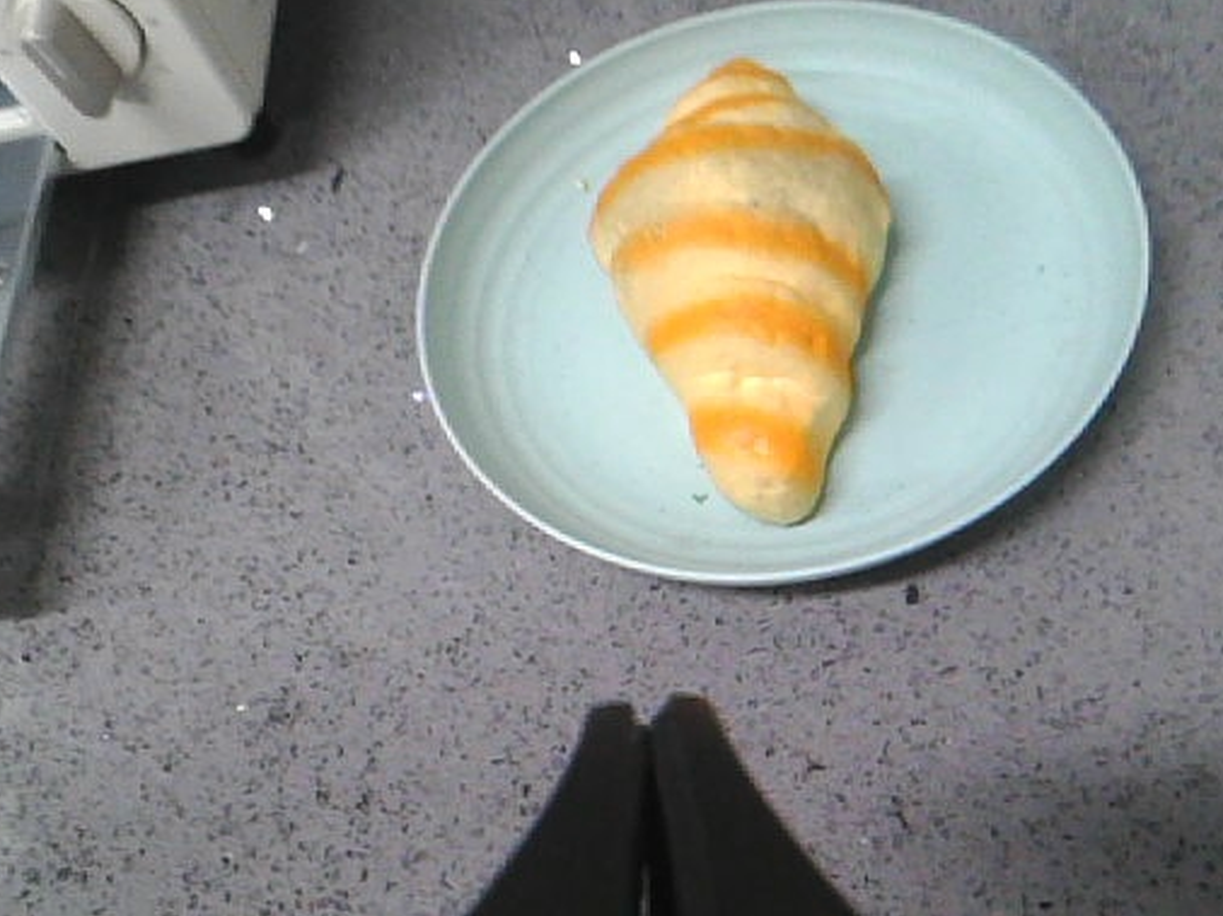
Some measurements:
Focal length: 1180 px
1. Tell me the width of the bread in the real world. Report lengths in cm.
Roughly 7.9 cm
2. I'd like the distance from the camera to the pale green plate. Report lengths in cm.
Roughly 34.2 cm
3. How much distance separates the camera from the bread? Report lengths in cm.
Roughly 30.7 cm
